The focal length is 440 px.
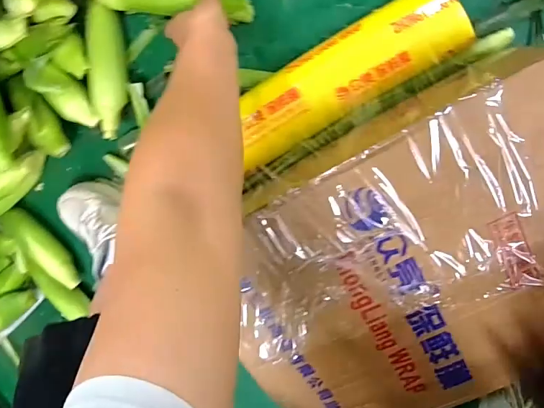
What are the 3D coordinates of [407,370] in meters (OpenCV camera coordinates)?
(0.143, 0.175, 0.428)

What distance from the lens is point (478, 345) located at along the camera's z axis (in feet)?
1.316

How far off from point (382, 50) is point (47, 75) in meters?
0.479

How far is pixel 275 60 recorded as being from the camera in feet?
1.864

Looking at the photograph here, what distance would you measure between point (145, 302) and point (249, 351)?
25.8cm

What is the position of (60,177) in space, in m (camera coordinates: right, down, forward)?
(-0.364, -0.051, 0.699)

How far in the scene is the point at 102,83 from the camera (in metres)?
0.571

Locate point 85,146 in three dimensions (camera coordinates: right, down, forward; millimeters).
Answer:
(-305, -98, 674)

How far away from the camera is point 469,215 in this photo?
0.365m

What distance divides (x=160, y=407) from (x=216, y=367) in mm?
47

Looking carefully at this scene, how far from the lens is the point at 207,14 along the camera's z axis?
0.450 meters

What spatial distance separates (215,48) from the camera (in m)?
0.418

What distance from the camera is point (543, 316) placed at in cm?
37.6

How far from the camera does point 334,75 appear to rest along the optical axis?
0.476 m

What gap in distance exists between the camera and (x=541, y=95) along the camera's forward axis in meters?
0.309
